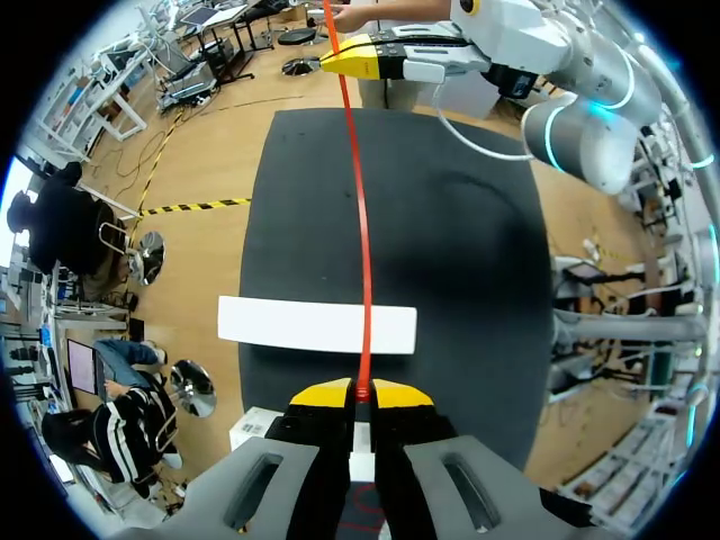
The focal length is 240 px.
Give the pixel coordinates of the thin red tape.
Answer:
[361, 225]

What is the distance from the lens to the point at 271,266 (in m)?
0.413

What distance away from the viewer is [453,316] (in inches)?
16.72

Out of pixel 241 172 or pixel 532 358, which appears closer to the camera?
pixel 532 358

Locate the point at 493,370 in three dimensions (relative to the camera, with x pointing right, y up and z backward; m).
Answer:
(0.264, -0.192, -0.416)

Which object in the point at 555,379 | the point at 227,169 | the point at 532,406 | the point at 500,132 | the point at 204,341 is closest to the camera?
the point at 532,406

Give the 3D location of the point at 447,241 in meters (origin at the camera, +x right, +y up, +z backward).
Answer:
(0.159, 0.072, -0.443)

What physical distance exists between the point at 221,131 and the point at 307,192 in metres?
1.572

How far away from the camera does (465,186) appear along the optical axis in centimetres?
46.3

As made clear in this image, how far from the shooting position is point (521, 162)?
49.1 centimetres

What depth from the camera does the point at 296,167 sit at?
1.450 ft

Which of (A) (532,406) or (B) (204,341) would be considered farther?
(B) (204,341)

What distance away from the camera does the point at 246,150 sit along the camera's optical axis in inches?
49.61

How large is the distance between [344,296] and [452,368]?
247 mm

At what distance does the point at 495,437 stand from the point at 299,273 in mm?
557

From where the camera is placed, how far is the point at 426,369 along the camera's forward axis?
408 mm

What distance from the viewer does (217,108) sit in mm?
1308

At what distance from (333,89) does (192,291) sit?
169.8cm
